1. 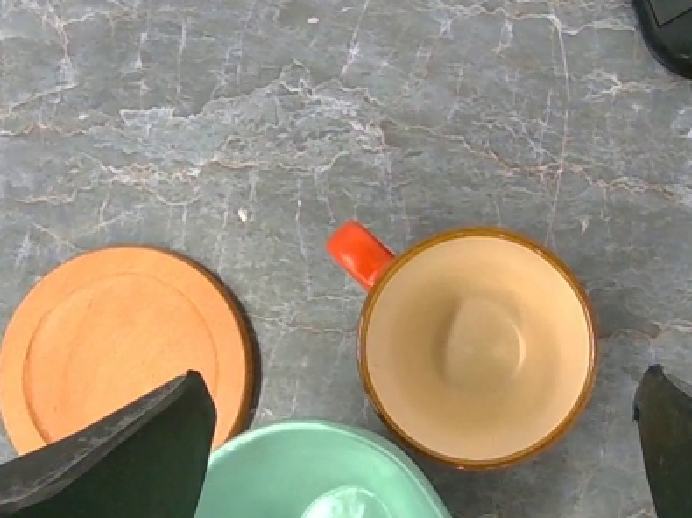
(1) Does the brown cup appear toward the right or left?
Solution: Right.
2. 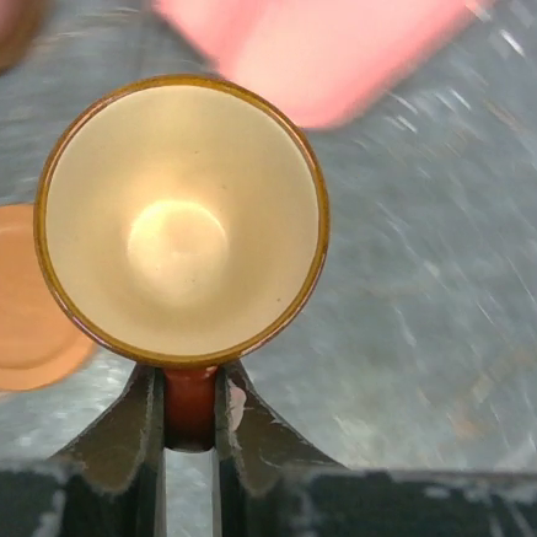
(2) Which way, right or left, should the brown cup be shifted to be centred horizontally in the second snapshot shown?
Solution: Right.
